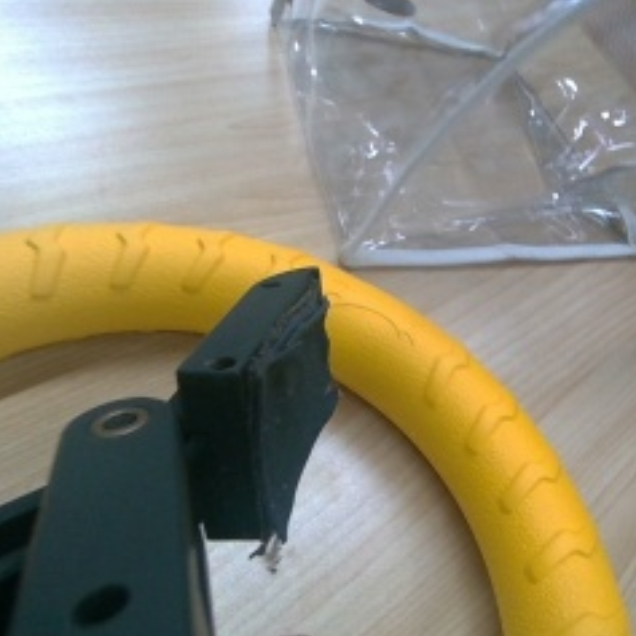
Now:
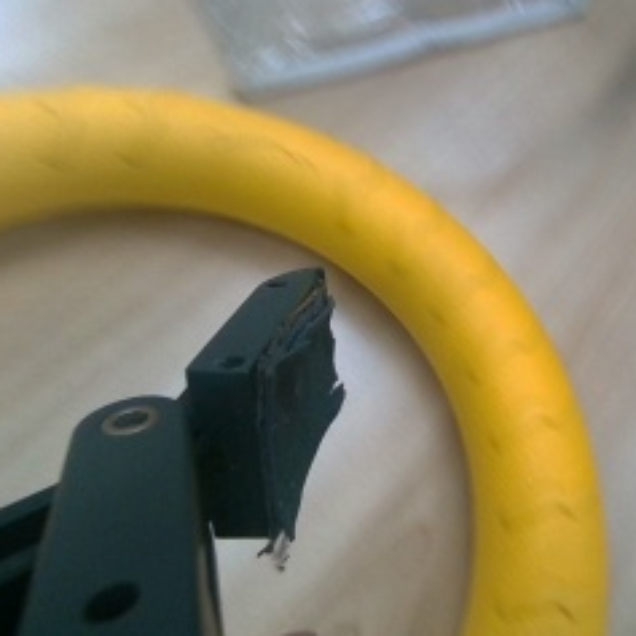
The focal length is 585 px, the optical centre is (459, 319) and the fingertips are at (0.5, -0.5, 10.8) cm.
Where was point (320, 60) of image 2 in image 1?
[417, 251]
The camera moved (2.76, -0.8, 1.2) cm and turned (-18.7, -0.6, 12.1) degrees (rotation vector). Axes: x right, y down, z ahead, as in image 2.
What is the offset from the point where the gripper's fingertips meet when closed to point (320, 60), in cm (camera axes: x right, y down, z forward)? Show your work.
Same point in image 1: (417, 251)
Lens distortion: small
Without the rotation = (417, 251) rotated by (18.7, 0.6, -12.1) degrees = (383, 55)
Shift in x = 383 − 320 = 63 px
Pixels from centre = 383 − 459 = -76 px
Depth = (focal length × move right − pixels from centre × move ahead) / shift = (585 × 2.76 − (-76) × 1.2) / 63 = (1614.6 − (-91.2)) / 63 = 1705.8 / 63 = 27.1 cm
Right of the camera = (x − centre x) × depth / focal length = (320 − 459) × 27.1 / 585 = -6.4 cm
Down from the camera = (y − centre y) × depth / focal length = (60 − 319) × 27.1 / 585 = -12.0 cm
From the fingertips = (right, down, depth) − fingertips = (-6.4, -12.0, 27.1) − (0.5, -0.5, 10.8) = (-6.9, -11.5, 16.3) cm
Would closing now pinch that exact spot? no
